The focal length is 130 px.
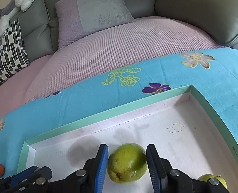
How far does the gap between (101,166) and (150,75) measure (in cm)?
20.3

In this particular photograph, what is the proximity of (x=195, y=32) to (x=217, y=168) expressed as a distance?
411 mm

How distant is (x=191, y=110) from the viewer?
170mm

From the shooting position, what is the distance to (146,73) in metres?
0.258

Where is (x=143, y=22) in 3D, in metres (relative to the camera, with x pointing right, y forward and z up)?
(0.101, 0.517, 0.327)

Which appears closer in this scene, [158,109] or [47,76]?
[158,109]

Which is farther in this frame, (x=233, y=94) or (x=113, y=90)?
(x=113, y=90)

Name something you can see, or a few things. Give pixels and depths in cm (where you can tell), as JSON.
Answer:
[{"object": "large green guava", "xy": [127, 163], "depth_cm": 10.3}, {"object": "smaller green fruit", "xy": [222, 181]}]

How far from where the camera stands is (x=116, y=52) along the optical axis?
36.8cm

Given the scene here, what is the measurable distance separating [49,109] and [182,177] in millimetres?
285

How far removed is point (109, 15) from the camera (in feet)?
1.822

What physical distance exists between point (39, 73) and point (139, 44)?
414mm

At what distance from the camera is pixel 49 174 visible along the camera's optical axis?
0.448 feet

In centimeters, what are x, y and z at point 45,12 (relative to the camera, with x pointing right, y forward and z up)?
(-56.0, 75.2, 66.0)

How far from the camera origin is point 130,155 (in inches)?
4.25

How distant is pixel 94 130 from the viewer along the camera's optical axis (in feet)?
0.626

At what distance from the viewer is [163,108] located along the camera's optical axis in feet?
0.605

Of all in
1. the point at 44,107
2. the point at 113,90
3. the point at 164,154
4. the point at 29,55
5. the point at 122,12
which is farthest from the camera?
the point at 29,55
